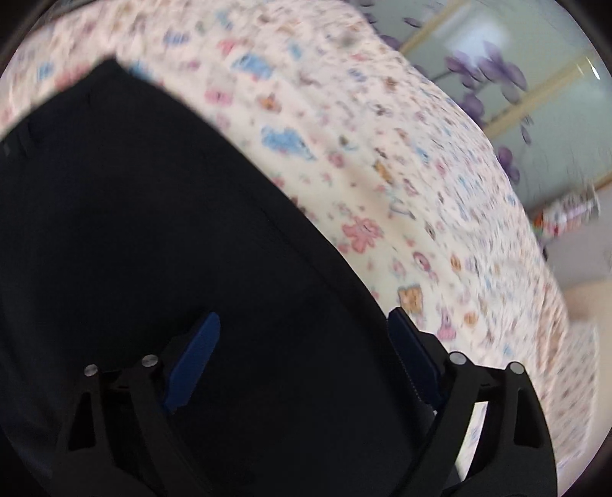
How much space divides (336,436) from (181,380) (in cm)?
9.4

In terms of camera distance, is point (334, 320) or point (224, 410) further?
point (334, 320)

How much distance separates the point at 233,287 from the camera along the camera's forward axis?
10.7cm

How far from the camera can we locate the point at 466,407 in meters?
0.044

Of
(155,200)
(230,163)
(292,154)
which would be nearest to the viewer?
(155,200)

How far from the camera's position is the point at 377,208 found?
17.0 centimetres

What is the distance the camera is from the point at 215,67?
0.454ft

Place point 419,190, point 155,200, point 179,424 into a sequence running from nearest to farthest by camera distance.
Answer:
point 179,424
point 155,200
point 419,190

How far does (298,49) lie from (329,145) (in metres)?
0.159

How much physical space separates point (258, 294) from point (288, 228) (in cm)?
4.0

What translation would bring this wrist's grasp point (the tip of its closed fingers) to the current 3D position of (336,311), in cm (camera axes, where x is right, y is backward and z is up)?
(1.8, 0.2, 0.0)

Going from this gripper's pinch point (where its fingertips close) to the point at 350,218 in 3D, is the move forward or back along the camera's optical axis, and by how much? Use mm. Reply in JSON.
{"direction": "forward", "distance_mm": 24}

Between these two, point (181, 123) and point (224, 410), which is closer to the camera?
point (224, 410)

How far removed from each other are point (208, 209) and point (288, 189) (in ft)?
0.164

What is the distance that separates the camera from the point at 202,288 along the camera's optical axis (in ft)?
0.327

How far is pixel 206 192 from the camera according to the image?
0.370 ft

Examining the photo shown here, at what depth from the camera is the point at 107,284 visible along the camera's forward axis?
7.7cm

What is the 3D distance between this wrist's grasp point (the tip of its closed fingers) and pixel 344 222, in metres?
0.062

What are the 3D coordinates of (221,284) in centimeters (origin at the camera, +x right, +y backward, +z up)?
(-3.9, -10.4, -1.6)

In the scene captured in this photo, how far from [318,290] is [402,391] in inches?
3.75

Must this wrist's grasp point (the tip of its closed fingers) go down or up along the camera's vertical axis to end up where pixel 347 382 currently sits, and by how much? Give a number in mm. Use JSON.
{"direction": "down", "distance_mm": 40}

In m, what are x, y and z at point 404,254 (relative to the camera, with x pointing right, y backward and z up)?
(0.075, -0.169, -0.003)

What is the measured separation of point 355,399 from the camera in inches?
4.54

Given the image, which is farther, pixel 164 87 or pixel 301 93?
pixel 301 93

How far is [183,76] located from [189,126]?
0.201 feet

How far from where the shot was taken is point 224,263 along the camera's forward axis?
0.108 meters

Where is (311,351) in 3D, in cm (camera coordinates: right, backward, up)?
(0.3, -11.5, -5.3)
